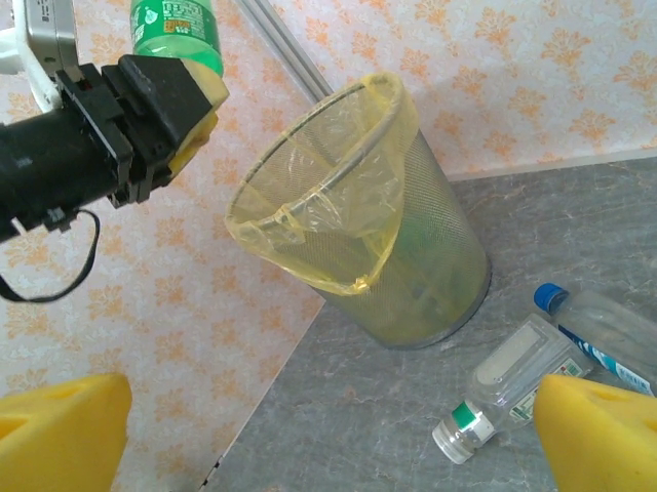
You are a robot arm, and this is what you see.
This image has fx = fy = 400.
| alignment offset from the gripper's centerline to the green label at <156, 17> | 12 cm left / 9 cm up |
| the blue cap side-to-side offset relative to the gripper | 23 cm right |
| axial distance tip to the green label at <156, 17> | 24 cm |
